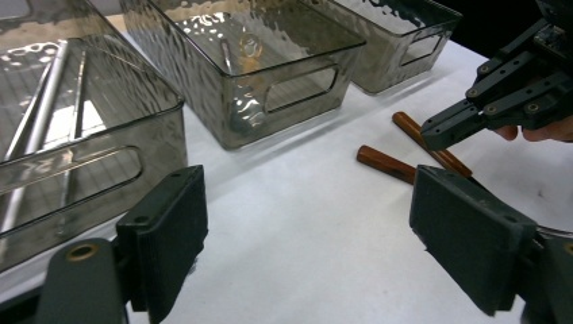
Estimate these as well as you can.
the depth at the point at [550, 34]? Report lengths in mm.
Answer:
197 mm
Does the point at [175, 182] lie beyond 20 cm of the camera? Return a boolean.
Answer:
false
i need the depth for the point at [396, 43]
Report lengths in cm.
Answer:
30.7 cm
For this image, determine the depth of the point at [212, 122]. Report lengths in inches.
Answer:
10.0 in
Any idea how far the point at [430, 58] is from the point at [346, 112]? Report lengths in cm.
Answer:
17.0 cm
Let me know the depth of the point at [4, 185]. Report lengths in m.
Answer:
0.134 m
